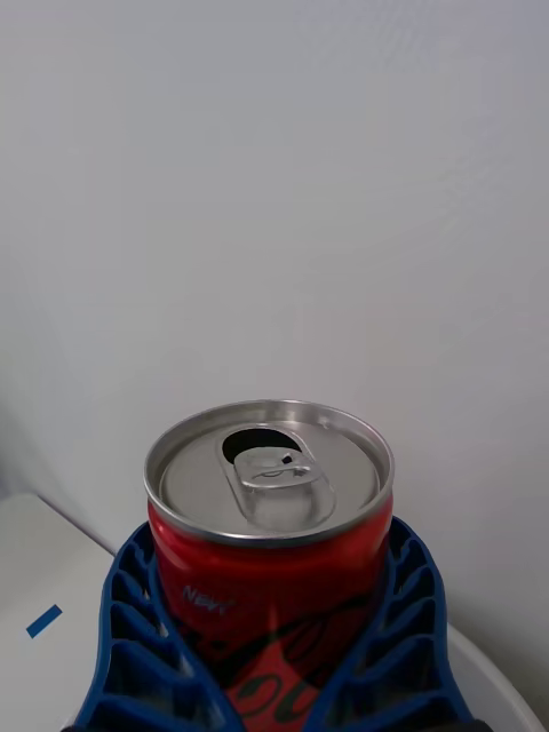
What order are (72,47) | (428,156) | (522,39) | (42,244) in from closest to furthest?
1. (522,39)
2. (428,156)
3. (72,47)
4. (42,244)

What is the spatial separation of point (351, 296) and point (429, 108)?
3.31 inches

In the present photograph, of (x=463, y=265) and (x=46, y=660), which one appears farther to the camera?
(x=46, y=660)

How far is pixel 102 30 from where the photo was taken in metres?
0.234

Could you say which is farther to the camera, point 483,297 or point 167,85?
point 167,85

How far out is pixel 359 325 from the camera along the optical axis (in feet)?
0.730

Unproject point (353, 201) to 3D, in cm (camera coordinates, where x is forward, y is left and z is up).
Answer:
(19.7, -3.7, 7.4)

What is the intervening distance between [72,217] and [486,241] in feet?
0.932

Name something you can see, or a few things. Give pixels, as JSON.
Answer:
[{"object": "can", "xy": [270, 538]}]

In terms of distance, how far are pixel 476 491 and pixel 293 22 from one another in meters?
0.226

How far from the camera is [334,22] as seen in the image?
16.8cm

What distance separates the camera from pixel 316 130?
192 mm

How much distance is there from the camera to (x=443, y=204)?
176mm

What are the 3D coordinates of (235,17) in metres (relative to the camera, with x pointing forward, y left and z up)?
(0.188, 0.015, 0.149)

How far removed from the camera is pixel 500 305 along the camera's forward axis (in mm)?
180

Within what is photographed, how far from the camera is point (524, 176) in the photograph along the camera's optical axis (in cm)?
15.8

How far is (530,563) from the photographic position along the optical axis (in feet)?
0.739

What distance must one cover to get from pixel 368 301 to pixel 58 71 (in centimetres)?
23.6
